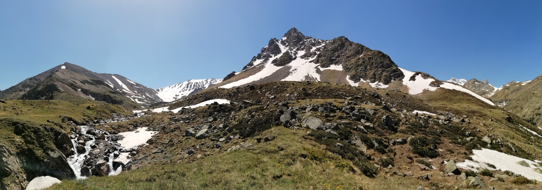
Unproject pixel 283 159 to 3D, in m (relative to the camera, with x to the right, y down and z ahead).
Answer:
(0.98, 5.13, 14.44)

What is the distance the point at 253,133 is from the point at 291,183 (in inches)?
468

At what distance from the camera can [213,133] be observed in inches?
1016

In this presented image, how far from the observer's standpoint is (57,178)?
16.5 metres

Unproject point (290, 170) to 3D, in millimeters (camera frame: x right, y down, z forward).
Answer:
(1413, 5368, 12883)

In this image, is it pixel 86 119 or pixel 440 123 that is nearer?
pixel 440 123

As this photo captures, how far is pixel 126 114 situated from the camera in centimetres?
5412

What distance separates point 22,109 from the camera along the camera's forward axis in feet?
114

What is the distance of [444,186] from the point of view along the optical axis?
1228 centimetres

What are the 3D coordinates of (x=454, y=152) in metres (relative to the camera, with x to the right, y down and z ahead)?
(19.26, 6.04, 19.08)

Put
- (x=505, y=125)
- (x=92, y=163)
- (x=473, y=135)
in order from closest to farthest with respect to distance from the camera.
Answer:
(x=92, y=163) → (x=473, y=135) → (x=505, y=125)

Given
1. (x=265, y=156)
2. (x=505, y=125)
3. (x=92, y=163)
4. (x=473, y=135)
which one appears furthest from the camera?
(x=505, y=125)

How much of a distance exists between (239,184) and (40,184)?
49.7 feet

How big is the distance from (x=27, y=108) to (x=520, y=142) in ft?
273

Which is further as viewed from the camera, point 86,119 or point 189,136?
point 86,119

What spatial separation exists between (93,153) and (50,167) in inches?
200

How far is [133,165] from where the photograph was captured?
757 inches

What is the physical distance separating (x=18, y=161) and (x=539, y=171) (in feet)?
150

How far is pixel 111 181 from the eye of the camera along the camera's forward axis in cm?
1153

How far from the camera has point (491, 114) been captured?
45.9m

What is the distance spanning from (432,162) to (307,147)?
472 inches

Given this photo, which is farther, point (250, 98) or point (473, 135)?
point (250, 98)

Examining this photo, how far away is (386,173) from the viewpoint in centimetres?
1438
